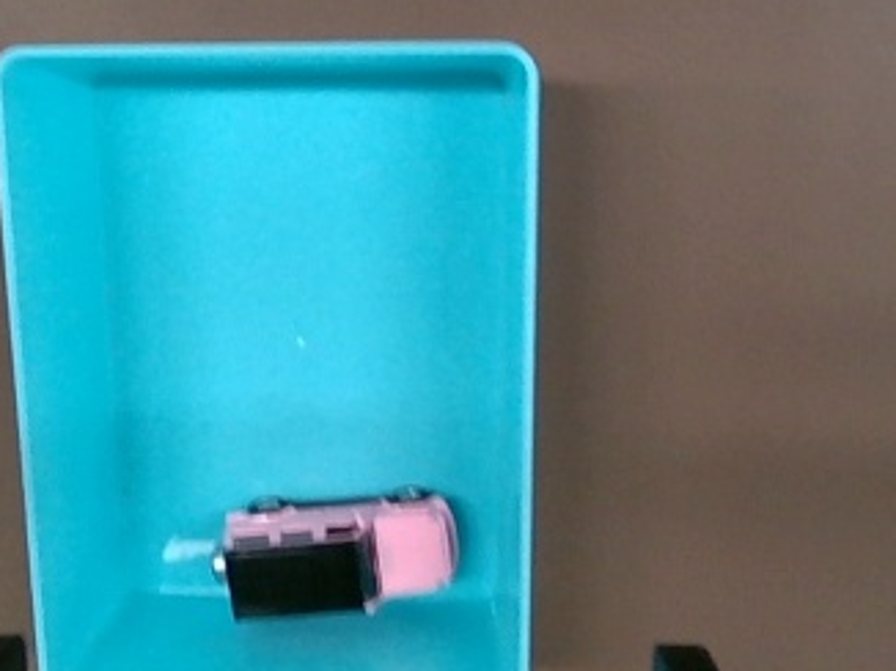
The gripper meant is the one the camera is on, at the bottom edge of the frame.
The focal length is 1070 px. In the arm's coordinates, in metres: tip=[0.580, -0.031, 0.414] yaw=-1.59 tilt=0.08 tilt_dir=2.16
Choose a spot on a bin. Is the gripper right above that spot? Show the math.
Bin: at (276, 276)
Going straight down, the gripper lands at: (440, 267)
Gap right in the picture: about -0.089 m
Gap up in the picture: about -0.005 m
Picture right, in the arm's axes = (cos(yaw), sin(yaw)) = (cos(-1.59), sin(-1.59)) = (-0.019, -1.000)
Picture up, in the arm's axes = (-sin(yaw), cos(yaw)) = (1.000, -0.019)
Move = gap right * picture right + gap up * picture up = -0.089 * (-0.019, -1.000) + (-0.005) * (1.000, -0.019) = (-0.003, 0.089) m
New position = tip + move = (0.580, -0.031) + (-0.003, 0.089) = (0.577, 0.058) m
Length of the move = sqrt((-0.003)^2 + 0.089^2) = 0.089 m
Lined up (within 0.02 m)? 0.089 >= 0.02, so no
